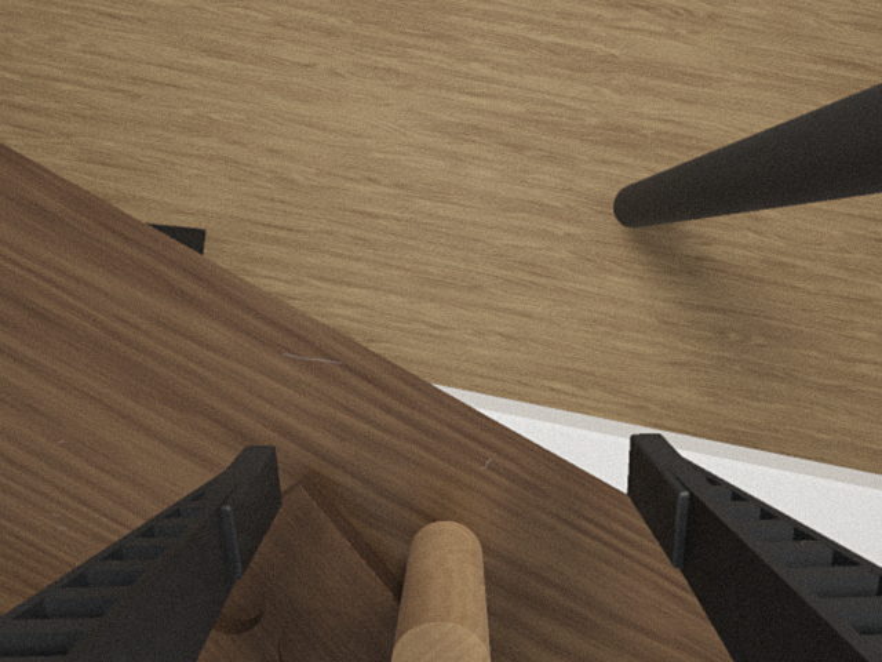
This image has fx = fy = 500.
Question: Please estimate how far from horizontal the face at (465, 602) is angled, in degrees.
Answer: about 90 deg

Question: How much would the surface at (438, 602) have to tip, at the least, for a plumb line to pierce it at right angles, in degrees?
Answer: about 90 deg

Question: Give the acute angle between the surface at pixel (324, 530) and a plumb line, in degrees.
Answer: about 89 deg

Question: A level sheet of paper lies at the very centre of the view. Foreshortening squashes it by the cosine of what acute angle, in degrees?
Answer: about 9 deg

